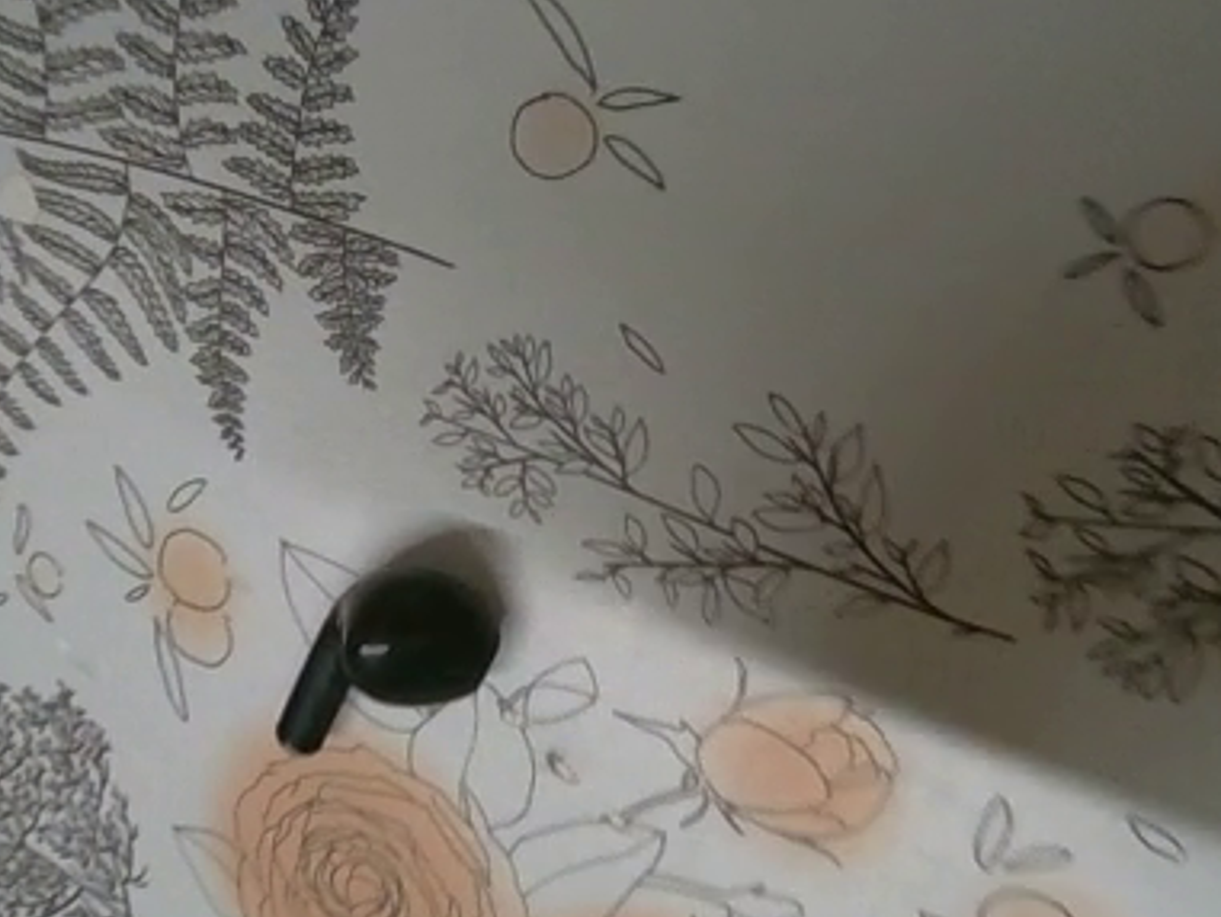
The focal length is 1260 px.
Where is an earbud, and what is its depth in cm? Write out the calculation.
Pixel: (411, 636)
Edge pixels: (355, 587), (398, 705)
Size in pixels = √((398 − 355)² + (705 − 587)²) = 126 px
Physical size ≈ 1.3 cm
Distance = focal length × physical size / size in pixels = 1260 × 1.3 / 126 = 13.0 cm
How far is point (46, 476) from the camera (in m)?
0.16
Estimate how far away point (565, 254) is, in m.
0.12
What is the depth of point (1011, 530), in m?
0.11
